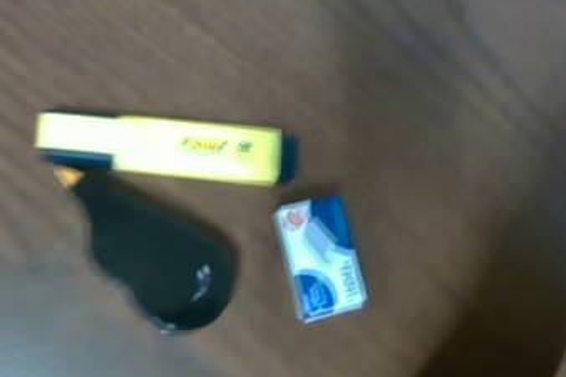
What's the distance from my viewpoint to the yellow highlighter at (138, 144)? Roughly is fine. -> about 24 cm
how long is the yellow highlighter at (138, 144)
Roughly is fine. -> about 12 cm
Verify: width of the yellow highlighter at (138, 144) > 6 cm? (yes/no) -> no
